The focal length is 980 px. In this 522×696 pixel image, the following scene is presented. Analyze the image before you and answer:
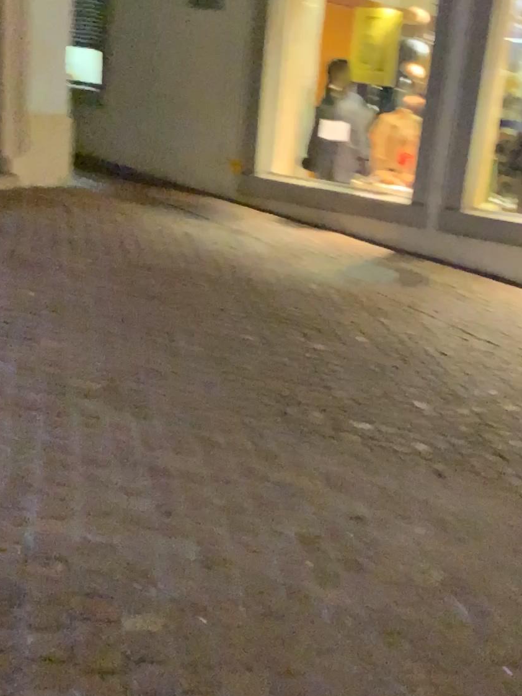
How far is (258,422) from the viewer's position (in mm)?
3837

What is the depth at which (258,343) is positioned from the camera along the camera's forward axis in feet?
16.1

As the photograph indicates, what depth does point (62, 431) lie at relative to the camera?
11.0 feet

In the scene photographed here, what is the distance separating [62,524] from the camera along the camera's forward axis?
2715mm

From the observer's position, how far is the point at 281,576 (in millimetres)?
2697

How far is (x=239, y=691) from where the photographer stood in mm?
2134

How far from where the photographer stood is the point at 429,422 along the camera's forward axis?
429 cm

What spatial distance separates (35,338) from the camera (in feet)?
14.0

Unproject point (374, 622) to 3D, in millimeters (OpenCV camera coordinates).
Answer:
(299, 726, 2550)

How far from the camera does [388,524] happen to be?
10.4ft
